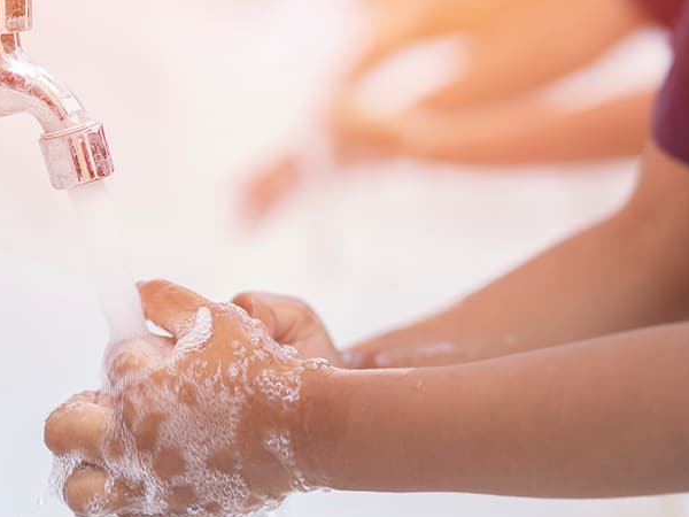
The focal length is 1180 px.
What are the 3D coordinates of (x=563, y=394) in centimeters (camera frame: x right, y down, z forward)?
(10, 6, 53)

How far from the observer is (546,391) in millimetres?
539

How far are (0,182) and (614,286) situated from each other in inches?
17.1

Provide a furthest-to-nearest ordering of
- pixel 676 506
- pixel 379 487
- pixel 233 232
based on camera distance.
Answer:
pixel 233 232
pixel 676 506
pixel 379 487

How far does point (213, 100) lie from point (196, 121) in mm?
73

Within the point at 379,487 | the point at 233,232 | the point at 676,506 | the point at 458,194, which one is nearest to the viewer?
the point at 379,487

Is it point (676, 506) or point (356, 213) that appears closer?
point (676, 506)

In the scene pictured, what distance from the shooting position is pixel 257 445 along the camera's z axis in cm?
57

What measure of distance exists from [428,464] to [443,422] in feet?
0.08

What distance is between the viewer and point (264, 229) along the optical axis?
150 centimetres

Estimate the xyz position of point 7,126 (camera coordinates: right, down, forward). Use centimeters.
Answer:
(-23, -9, 81)

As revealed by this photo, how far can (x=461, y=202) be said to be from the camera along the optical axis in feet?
5.47

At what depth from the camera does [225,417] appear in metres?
0.57

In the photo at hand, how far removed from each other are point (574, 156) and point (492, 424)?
123 cm

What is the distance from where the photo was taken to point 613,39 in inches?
71.2

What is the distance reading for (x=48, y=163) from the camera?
0.55 meters

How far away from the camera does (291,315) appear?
28.6 inches

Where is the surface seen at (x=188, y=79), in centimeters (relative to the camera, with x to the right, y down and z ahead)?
(-17, -19, 129)

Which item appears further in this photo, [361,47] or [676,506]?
[361,47]

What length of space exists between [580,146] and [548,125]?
57 millimetres

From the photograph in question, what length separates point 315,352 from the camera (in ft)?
2.34

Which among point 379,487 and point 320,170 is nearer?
point 379,487

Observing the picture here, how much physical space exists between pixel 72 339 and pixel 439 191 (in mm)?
846
